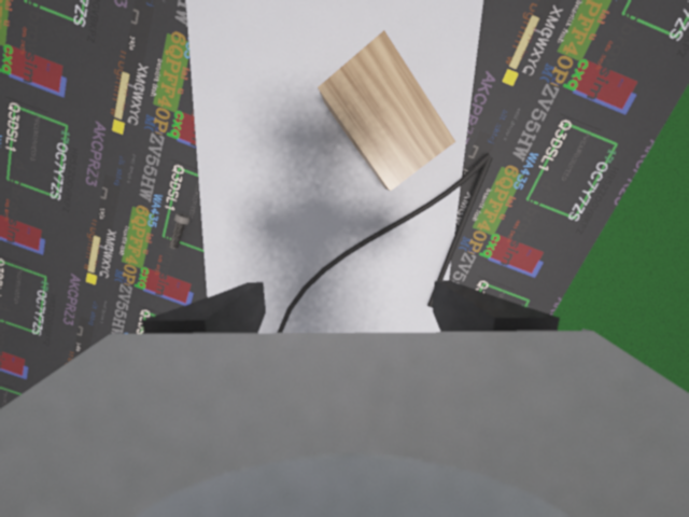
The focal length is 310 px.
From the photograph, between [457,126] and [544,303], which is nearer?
[457,126]

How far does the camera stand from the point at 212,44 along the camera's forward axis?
25.5cm

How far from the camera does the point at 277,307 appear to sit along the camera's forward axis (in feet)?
1.012

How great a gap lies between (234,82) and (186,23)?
58 mm

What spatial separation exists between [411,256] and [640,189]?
3.883 ft

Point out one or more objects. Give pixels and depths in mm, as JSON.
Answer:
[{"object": "bolt", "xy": [179, 229], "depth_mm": 288}, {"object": "block", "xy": [385, 112], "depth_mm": 218}]

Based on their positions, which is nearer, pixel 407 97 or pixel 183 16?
pixel 407 97

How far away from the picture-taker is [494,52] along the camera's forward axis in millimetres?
251

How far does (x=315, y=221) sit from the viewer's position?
0.287m

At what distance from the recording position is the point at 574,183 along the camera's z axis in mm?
272

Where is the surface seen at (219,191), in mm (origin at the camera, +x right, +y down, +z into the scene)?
(-113, -61, 284)

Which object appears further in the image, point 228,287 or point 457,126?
point 228,287

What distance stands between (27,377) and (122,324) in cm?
13.5

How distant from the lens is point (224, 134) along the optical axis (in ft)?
0.891

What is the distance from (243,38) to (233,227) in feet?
0.509

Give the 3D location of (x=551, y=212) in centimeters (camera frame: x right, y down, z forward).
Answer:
(18.4, -4.1, 27.9)

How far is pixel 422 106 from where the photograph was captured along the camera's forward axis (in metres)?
0.216

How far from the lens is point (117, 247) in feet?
0.995
